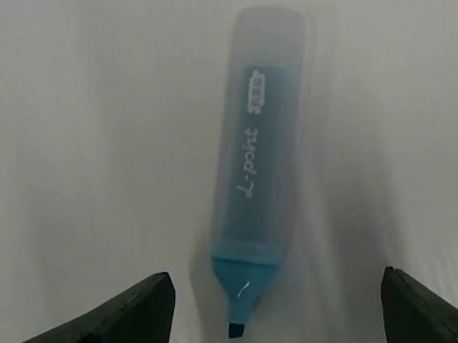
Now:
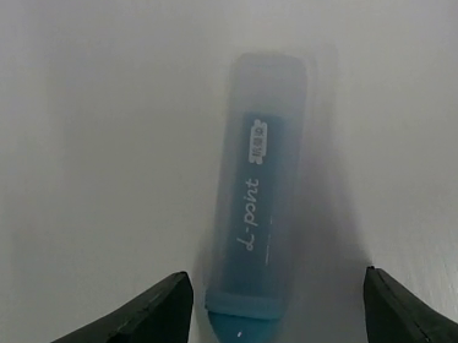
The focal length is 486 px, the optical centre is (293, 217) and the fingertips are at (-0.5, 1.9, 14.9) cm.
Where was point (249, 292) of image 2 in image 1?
[249, 238]
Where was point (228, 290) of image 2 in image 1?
[228, 237]
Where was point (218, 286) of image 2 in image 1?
[219, 234]
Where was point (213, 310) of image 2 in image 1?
[215, 256]
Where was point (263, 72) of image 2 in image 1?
[262, 26]
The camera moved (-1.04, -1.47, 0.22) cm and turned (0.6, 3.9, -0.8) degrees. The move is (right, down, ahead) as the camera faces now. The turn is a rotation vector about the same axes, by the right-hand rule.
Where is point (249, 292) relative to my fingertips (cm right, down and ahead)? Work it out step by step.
Same point in image 1: (249, 238)
Lens distortion: small
Without the rotation = (249, 238) rotated by (-0.6, -3.9, 0.8) degrees = (215, 242)
Parallax in y = 242 − 292 = -50 px
Pixels from centre = 242 − 217 = 25 px
Depth = (focal length × move down − pixels from centre × move ahead) / parallax = (486 × (-1.47) − 25 × 0.22) / (-50) = (-714.42 − 5.5) / (-50) = -719.92 / (-50) = 14.4 cm
Right of the camera = (x − centre x) × depth / focal length = (249 − 293) × 14.4 / 486 = -1.3 cm
Down from the camera = (y − centre y) × depth / focal length = (292 − 217) × 14.4 / 486 = 2.2 cm
From the fingertips = (right, down, depth) − fingertips = (-1.3, 2.2, 14.4) − (-0.5, 1.9, 14.9) = (-0.8, 0.3, -0.5) cm
Between the fingers? yes
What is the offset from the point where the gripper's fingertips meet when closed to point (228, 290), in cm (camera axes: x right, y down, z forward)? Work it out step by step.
Same point in image 1: (228, 237)
Lens distortion: small
Without the rotation = (228, 237) rotated by (-0.6, -3.9, 0.8) degrees = (194, 241)
Parallax in y = 241 − 290 = -49 px
Pixels from centre = 241 − 217 = 24 px
Depth = (focal length × move down − pixels from centre × move ahead) / parallax = (486 × (-1.47) − 24 × 0.22) / (-49) = (-714.42 − 5.28) / (-49) = -719.7 / (-49) = 14.7 cm
Right of the camera = (x − centre x) × depth / focal length = (228 − 293) × 14.7 / 486 = -2.0 cm
Down from the camera = (y − centre y) × depth / focal length = (290 − 217) × 14.7 / 486 = 2.2 cm
From the fingertips = (right, down, depth) − fingertips = (-2.0, 2.2, 14.7) − (-0.5, 1.9, 14.9) = (-1.5, 0.3, -0.2) cm
Between the fingers? yes
